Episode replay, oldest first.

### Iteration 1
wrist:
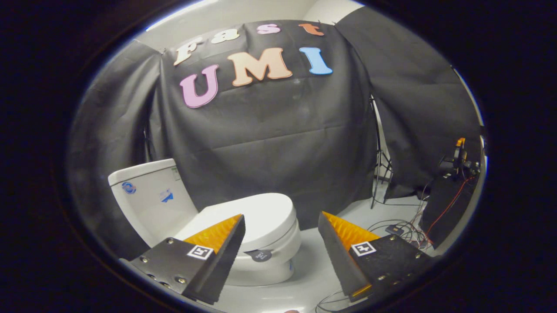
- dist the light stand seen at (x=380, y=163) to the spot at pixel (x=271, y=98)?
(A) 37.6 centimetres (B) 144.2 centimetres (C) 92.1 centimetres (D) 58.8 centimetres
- C
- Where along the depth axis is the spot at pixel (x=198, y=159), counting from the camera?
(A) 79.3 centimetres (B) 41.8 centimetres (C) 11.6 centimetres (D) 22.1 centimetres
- A

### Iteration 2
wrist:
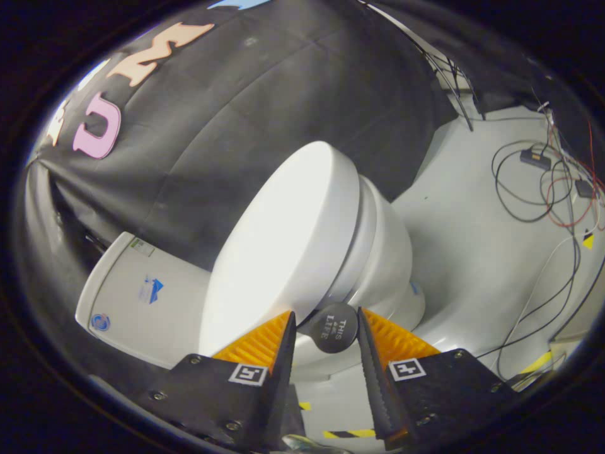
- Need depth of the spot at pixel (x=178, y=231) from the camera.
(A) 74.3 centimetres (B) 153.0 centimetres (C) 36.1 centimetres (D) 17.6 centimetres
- A
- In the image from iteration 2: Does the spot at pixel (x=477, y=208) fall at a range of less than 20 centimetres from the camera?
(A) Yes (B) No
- B
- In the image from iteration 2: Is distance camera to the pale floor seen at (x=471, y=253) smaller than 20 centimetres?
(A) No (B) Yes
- A

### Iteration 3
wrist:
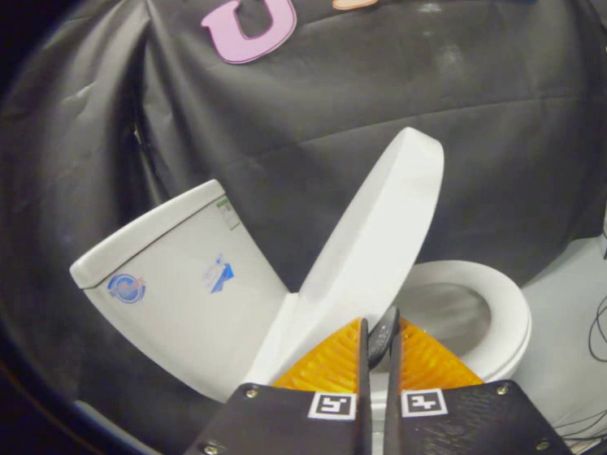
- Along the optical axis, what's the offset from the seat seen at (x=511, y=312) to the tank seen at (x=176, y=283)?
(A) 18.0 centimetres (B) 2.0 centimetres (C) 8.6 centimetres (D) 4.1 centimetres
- C

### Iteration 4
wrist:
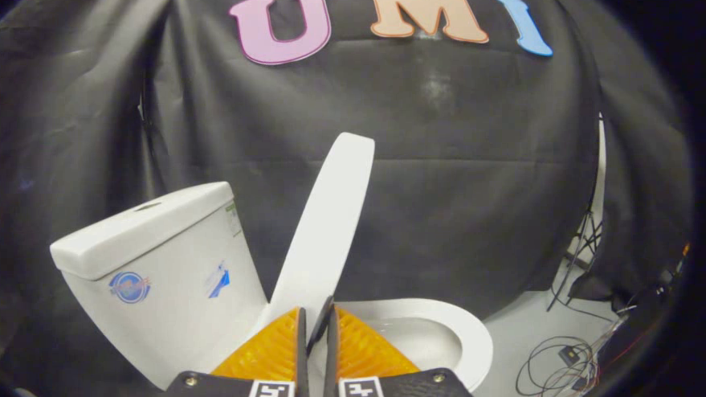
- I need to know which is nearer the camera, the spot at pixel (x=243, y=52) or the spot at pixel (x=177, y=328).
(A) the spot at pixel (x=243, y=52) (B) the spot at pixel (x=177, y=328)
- B
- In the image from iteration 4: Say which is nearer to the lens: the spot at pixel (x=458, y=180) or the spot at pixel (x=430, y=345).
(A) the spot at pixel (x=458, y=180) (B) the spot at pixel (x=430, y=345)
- B
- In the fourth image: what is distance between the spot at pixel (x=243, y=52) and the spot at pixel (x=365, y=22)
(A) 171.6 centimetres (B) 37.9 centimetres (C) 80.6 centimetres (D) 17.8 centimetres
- B

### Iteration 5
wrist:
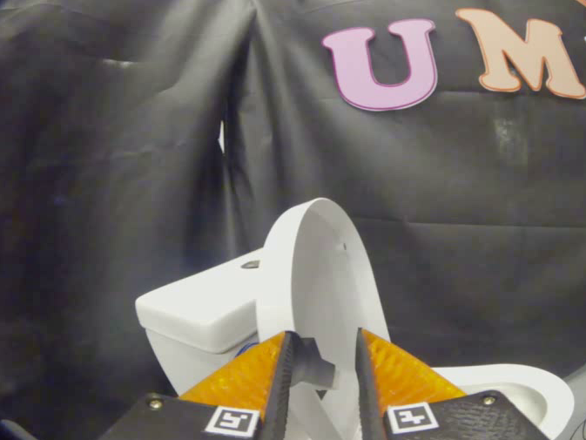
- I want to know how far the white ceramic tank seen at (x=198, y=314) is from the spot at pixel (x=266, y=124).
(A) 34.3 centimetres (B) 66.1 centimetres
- B
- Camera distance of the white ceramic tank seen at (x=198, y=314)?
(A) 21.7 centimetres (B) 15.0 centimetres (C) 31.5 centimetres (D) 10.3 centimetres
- A
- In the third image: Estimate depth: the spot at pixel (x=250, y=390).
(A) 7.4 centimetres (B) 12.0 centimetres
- A
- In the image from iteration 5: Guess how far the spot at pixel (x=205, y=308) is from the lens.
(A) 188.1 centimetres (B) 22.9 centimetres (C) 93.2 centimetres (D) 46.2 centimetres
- B
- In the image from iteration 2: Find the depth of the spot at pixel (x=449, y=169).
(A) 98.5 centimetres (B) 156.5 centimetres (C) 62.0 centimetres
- C
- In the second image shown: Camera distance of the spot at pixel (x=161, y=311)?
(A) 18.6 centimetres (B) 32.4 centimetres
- B
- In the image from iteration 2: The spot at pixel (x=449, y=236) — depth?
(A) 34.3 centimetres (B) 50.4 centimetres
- B
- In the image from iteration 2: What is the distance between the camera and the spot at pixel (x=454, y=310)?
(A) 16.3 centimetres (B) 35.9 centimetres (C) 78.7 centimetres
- B
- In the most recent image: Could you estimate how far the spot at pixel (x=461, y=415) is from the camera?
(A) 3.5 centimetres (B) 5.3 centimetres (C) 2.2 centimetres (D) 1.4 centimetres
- B
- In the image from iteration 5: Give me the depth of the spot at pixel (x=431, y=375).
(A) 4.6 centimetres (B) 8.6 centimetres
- B
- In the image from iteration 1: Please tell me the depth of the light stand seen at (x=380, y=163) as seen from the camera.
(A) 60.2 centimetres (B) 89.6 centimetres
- B
